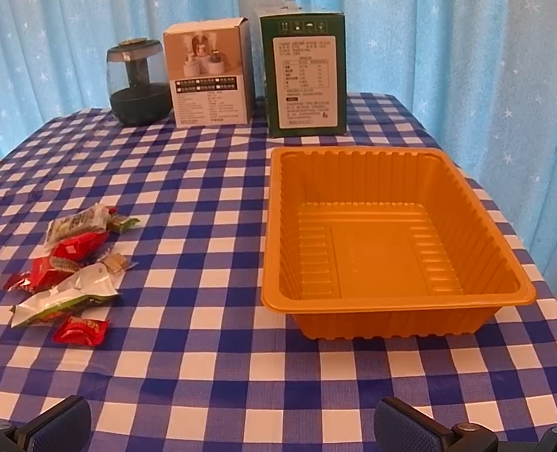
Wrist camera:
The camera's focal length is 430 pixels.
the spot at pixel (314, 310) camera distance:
30 centimetres.
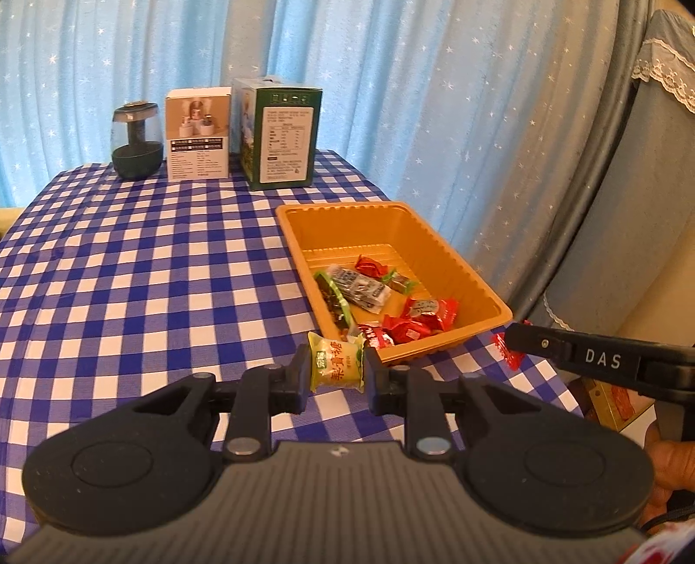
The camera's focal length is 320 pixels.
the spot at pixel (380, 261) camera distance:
49 centimetres.
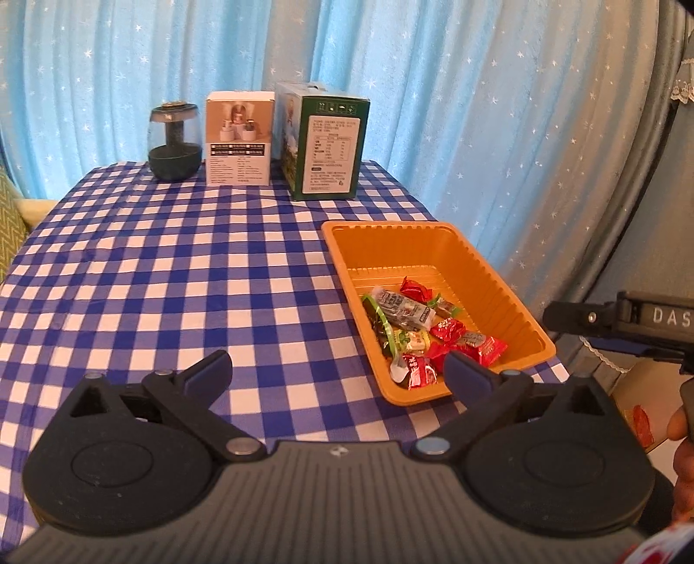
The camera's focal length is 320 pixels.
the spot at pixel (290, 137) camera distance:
59 centimetres.
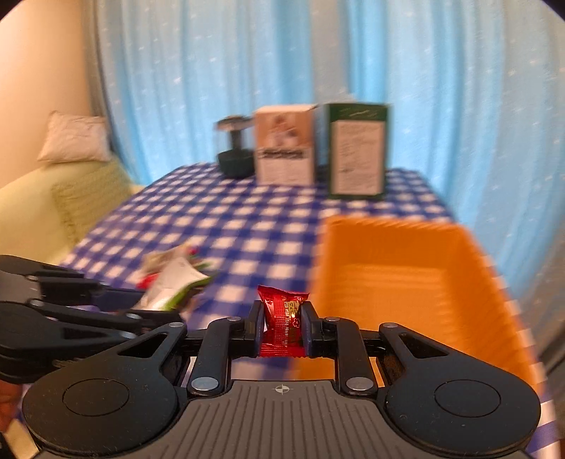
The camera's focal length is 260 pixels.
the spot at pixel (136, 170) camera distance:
139 centimetres.
